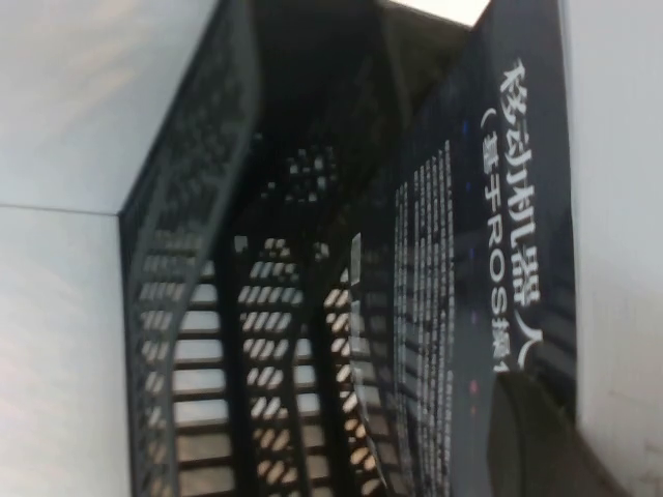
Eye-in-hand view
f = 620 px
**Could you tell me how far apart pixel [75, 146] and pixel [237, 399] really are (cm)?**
about 22.2 cm

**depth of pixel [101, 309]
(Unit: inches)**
about 19.0 in

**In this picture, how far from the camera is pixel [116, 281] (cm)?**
about 49.8 cm

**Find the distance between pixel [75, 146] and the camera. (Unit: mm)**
about 435 mm

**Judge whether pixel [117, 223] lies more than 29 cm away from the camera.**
yep

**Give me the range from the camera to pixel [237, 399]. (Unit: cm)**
about 49.1 cm

